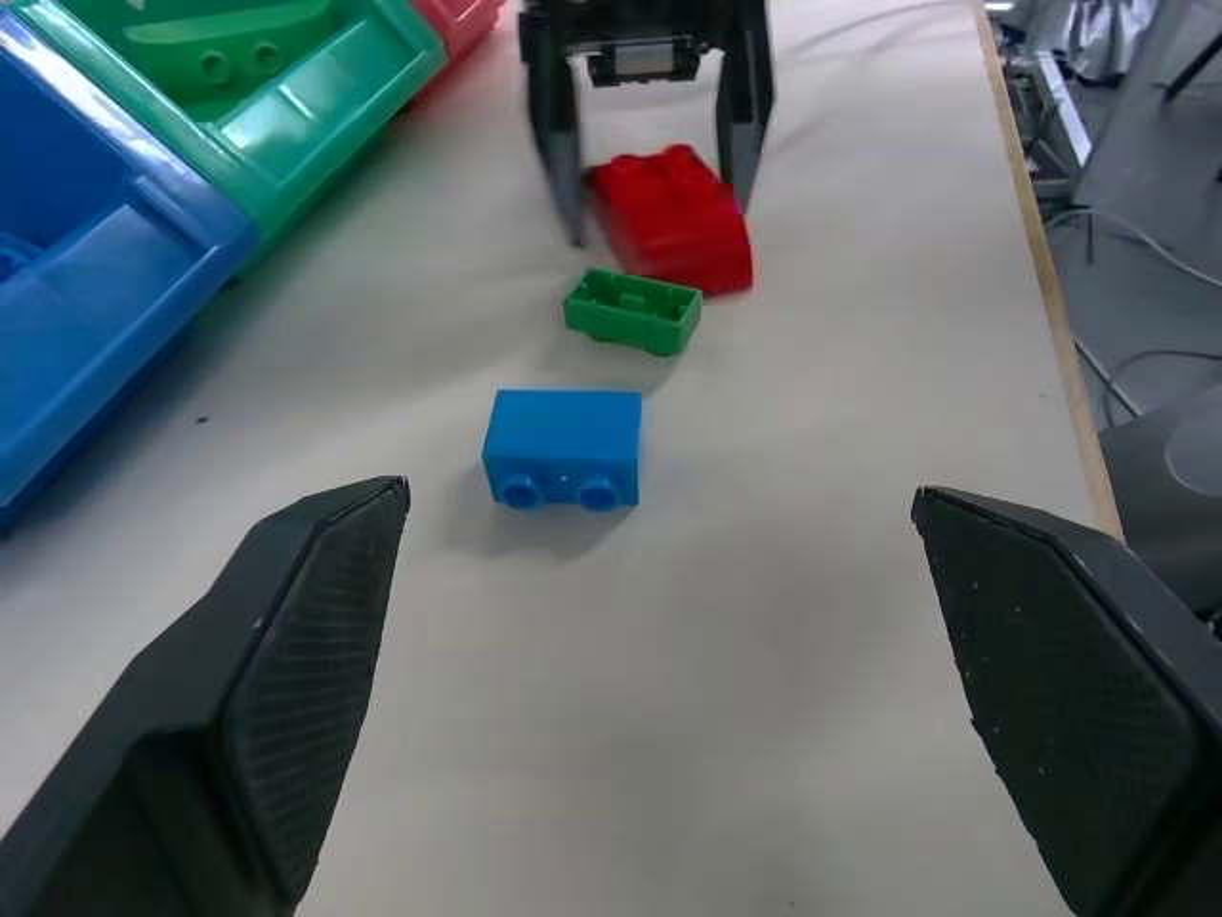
the blue block located at (558, 447) est. width ... 3.2 centimetres
